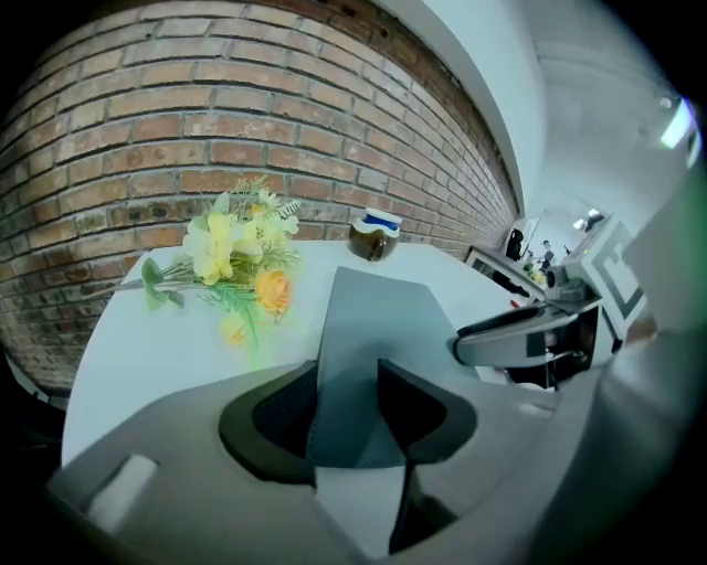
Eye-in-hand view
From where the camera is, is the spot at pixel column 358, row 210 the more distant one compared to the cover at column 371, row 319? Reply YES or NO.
YES.
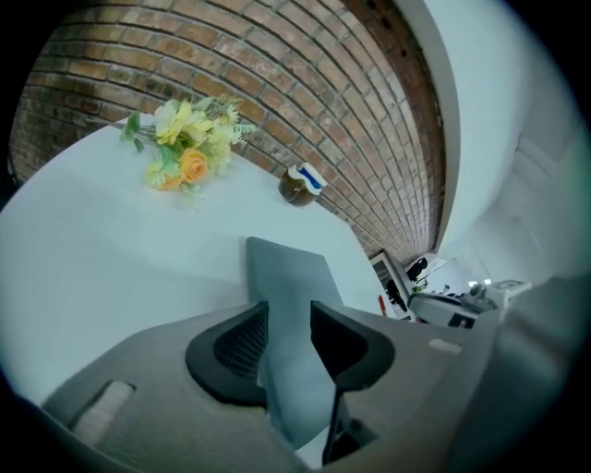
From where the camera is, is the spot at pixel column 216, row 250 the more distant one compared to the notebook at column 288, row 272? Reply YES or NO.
NO.
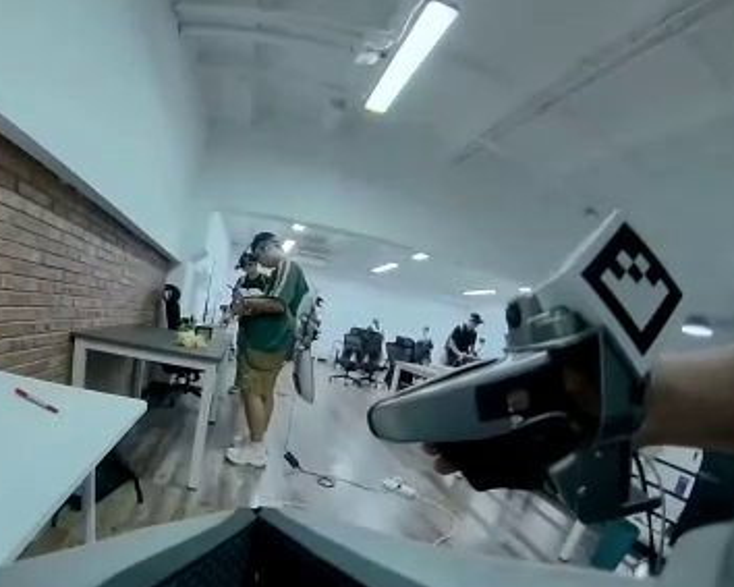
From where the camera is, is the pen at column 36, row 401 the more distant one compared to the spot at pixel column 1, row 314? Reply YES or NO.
NO.
